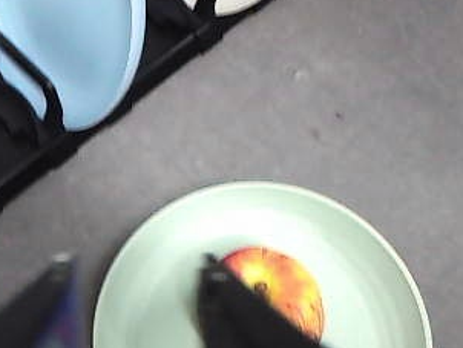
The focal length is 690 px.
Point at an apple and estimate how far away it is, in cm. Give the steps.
Position in the image: (282, 285)
Edge pixels: (242, 248), (323, 316)
Span in the image = √((323 − 242)² + (316 − 248)²) = 106 px
Real span ≈ 6.1 cm
Distance = focal length × real span / span in the image = 690 × 6.1 / 106 = 39.7 cm
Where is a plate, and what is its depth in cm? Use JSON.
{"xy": [356, 259], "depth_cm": 44.9}
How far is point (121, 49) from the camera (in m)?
0.471
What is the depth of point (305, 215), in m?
0.470
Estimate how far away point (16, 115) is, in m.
0.549
